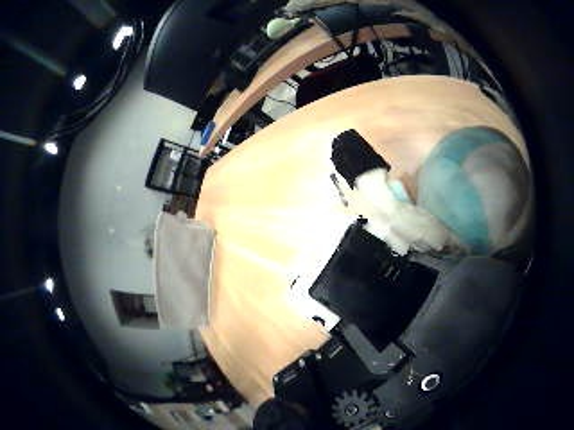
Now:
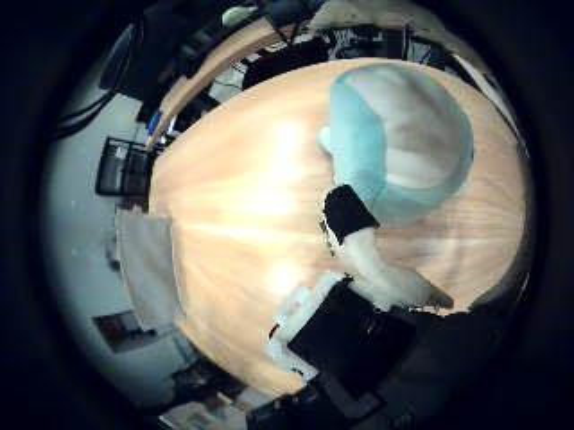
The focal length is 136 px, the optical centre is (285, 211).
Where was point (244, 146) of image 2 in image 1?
[303, 168]
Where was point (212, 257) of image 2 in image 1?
[250, 285]
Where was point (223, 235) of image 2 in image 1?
[266, 267]
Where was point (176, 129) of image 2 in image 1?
[231, 142]
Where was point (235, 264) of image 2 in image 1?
[275, 302]
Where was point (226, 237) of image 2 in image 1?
[270, 270]
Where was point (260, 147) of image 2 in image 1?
[323, 173]
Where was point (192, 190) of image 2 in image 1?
[240, 208]
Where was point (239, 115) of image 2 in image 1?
[296, 132]
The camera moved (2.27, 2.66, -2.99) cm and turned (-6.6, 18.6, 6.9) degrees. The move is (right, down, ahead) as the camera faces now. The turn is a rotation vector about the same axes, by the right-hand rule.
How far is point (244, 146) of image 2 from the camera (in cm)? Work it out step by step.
Match in image 1: (303, 168)
Lens distortion: too large to triangulate
Depth by eye ≈ 19.4 cm
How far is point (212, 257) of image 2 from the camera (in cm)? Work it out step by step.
Match in image 1: (250, 285)
Lens distortion: too large to triangulate
Depth by eye ≈ 22.0 cm
